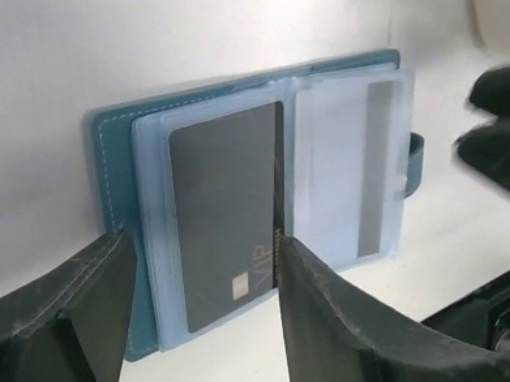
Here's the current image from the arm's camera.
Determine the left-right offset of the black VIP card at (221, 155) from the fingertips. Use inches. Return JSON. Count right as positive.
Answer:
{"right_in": 0.2}
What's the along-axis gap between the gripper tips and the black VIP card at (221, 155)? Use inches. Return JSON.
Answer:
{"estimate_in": 1.9}
